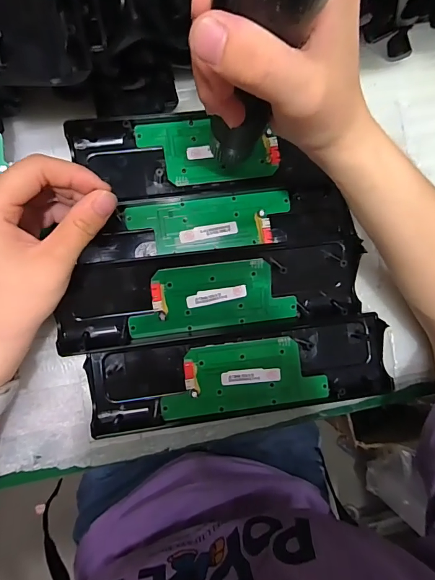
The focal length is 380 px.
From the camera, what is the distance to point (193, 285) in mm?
298

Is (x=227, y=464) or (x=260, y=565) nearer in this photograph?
(x=260, y=565)

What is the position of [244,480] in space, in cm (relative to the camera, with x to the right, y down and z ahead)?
(3.0, 21.2, 41.8)

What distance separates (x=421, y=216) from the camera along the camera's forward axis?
233 millimetres

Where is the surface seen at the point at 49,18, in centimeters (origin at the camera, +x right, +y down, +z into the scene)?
(-10.6, -17.1, 23.7)

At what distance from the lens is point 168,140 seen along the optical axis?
31.6cm

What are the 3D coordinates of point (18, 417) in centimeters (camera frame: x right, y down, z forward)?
(-15.8, 10.2, 30.0)

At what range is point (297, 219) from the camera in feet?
1.104

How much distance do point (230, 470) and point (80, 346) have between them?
251 millimetres

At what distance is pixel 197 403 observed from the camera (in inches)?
11.98

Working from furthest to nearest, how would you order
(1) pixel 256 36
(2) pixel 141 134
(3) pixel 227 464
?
(3) pixel 227 464, (2) pixel 141 134, (1) pixel 256 36

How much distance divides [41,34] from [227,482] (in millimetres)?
429

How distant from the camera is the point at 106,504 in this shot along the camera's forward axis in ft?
1.474

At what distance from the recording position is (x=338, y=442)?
3.688 ft

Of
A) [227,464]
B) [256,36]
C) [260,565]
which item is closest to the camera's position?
[256,36]

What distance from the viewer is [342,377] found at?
0.328m

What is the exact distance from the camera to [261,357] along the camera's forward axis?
310 mm

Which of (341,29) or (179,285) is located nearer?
(341,29)

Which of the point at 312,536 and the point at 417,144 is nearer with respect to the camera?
the point at 312,536

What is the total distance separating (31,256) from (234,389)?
0.600 feet

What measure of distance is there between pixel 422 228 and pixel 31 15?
0.278m

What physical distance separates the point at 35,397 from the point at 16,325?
0.106 metres
